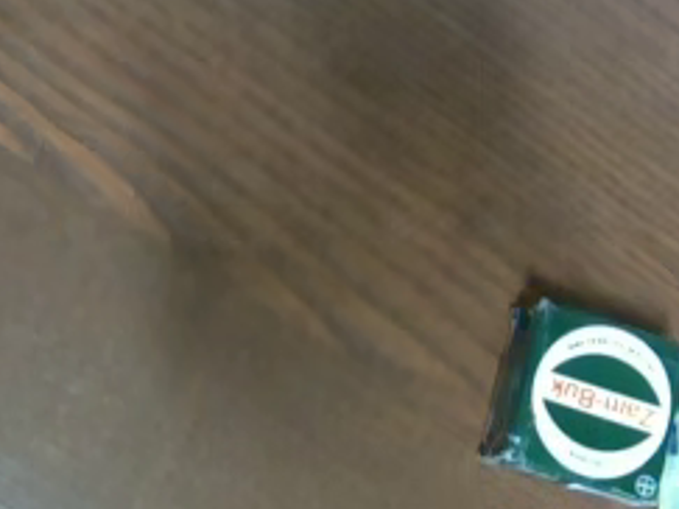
Prompt: Determine whether the green packet @ column 588, row 387 is narrower than 0.14 metres.
a: Yes
b: No
Response: a

Prompt: How far from the camera would you say the green packet @ column 588, row 387 is?
a: 0.33 metres
b: 1.57 metres
c: 0.72 metres
Response: a

